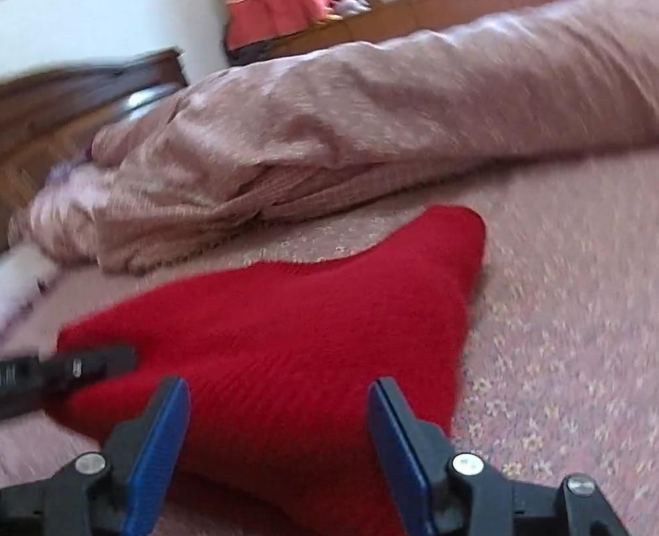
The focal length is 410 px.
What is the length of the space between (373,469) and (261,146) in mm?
410

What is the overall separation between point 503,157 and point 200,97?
17.92 inches

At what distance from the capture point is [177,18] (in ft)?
6.18

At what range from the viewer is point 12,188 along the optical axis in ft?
3.35

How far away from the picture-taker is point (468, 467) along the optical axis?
0.244ft

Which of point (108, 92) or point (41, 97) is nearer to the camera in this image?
point (41, 97)

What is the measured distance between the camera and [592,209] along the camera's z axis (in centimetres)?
30.9

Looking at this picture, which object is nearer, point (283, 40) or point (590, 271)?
point (590, 271)

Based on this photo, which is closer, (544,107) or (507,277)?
(507,277)

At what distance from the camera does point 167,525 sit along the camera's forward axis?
7.50 inches

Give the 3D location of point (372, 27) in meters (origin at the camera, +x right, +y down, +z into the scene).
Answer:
(0.271, -1.302, 1.915)

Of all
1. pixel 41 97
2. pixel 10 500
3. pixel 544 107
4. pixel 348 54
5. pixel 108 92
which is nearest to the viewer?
pixel 10 500

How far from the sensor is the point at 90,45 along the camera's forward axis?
1387mm

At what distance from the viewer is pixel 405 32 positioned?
73.03 inches

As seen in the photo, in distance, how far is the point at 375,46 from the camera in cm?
42.1

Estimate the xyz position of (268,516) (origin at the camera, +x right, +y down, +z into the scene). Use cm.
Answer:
(-2.9, 13.2, 18.4)

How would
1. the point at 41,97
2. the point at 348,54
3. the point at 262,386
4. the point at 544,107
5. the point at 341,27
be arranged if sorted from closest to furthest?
the point at 262,386 < the point at 544,107 < the point at 348,54 < the point at 41,97 < the point at 341,27

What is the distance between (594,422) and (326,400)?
0.14 meters

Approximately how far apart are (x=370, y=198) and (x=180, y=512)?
1.289 ft

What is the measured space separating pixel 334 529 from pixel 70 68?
179.4 cm

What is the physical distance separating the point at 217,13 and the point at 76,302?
2389mm

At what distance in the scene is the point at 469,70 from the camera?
37.0 cm

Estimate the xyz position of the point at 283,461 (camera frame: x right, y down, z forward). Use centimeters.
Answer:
(-1.5, 7.0, 13.4)
